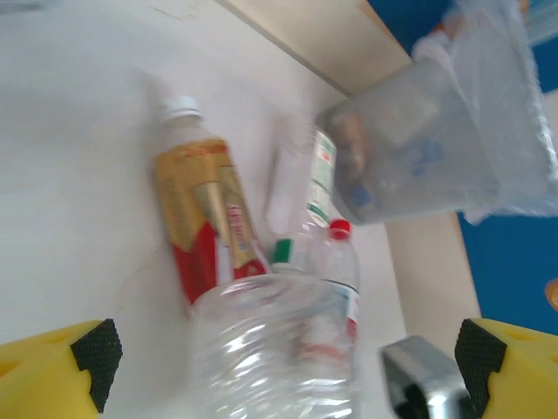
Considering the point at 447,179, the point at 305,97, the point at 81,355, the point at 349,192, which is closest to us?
the point at 81,355

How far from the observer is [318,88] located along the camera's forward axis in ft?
1.962

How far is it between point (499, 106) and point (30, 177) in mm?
427

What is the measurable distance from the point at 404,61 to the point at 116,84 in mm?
557

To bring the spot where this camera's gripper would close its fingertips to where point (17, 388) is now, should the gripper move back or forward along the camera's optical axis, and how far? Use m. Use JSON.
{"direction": "back", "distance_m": 0.032}

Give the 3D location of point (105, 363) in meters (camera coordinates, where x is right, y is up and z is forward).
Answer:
(-0.045, -0.040, 0.089)

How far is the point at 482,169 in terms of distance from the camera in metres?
0.400

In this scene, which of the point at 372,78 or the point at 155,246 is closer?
the point at 155,246

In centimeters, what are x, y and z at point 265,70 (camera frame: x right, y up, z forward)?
(-2.0, 19.3, 47.7)

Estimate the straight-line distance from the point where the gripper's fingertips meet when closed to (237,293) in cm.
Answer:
13.5

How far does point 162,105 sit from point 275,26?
323 millimetres

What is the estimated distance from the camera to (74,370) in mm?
76

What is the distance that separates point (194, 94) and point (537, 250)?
1.972ft

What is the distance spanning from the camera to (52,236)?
22.2 centimetres

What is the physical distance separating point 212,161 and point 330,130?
308 mm

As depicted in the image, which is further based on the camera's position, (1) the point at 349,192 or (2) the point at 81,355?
(1) the point at 349,192

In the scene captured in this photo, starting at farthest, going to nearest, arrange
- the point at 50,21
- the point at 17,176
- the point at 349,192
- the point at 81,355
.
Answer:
the point at 349,192 → the point at 50,21 → the point at 17,176 → the point at 81,355

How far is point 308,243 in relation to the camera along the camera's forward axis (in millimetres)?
369

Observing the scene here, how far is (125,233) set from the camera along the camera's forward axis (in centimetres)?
26.2

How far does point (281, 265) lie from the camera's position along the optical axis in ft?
1.152

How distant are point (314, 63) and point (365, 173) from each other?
25.3 centimetres

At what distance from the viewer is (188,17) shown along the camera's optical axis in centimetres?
37.7

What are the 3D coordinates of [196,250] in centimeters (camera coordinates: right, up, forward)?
(-6.3, -3.2, 25.9)

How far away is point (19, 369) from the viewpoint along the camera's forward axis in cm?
6.7

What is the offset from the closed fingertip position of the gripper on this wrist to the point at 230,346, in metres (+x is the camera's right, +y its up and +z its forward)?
(-0.031, -0.049, 0.115)

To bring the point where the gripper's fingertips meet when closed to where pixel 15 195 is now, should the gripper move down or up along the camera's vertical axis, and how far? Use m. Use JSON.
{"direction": "up", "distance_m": 0.043}

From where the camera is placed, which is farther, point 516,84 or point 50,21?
point 516,84
